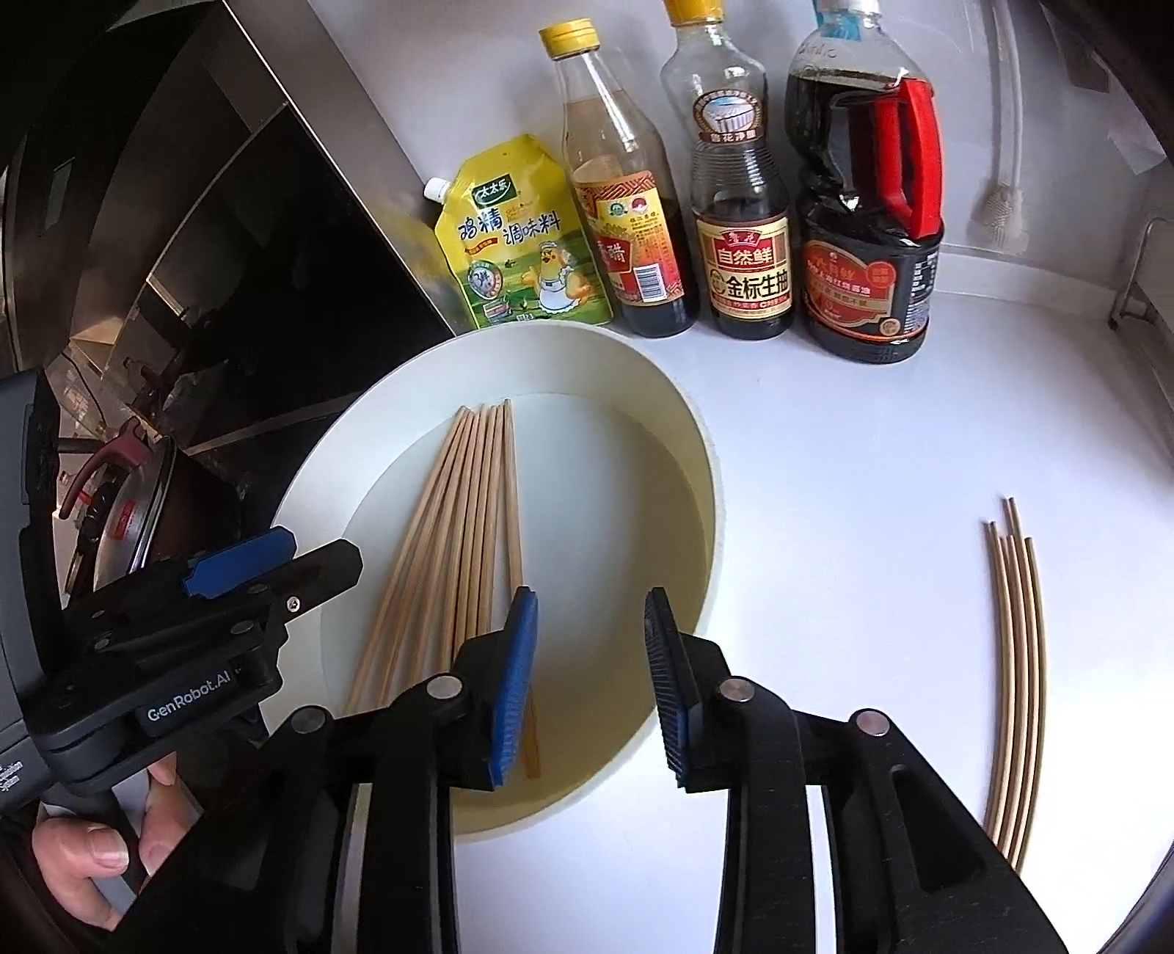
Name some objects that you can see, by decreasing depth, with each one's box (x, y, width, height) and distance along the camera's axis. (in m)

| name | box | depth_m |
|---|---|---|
| yellow seasoning pouch | [435, 135, 176, 192] | 0.319 |
| wooden chopstick | [376, 415, 99, 290] | 0.248 |
| wooden chopstick | [344, 407, 128, 307] | 0.235 |
| large plastic sauce bottle | [540, 18, 160, 320] | 0.213 |
| wooden chopstick | [503, 400, 38, 379] | 0.190 |

